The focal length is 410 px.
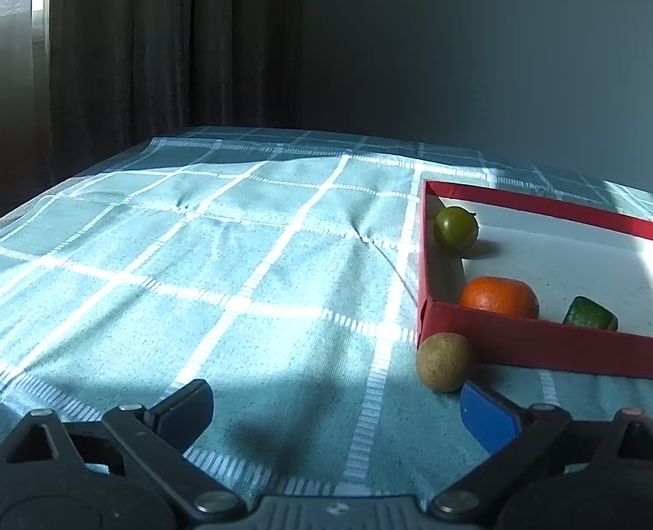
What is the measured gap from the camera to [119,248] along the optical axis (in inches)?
11.32

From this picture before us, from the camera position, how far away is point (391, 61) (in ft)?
3.664

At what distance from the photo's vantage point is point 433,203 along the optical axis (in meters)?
0.340

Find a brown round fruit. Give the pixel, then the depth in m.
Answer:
[444,362], 0.173 m

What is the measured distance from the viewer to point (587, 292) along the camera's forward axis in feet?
0.851

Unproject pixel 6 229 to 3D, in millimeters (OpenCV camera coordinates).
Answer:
(-326, -41, 323)

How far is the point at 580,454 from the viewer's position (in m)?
0.079

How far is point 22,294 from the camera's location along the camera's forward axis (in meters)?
0.230

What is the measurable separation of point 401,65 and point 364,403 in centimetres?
115.7

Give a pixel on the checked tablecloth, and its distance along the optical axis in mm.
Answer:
(183, 265), 272 mm

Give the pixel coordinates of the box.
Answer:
(596,356)

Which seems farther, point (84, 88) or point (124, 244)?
point (84, 88)

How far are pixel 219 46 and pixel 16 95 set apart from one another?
0.507m

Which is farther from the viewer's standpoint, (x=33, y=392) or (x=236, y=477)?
(x=33, y=392)

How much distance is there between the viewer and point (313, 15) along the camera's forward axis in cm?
114.5

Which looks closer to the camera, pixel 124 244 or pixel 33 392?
pixel 33 392

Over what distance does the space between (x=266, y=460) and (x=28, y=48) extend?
84.6cm

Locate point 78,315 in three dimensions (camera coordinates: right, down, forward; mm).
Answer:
(-152, 29, 216)

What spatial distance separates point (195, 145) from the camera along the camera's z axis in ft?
1.763

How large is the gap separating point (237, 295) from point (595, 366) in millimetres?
213
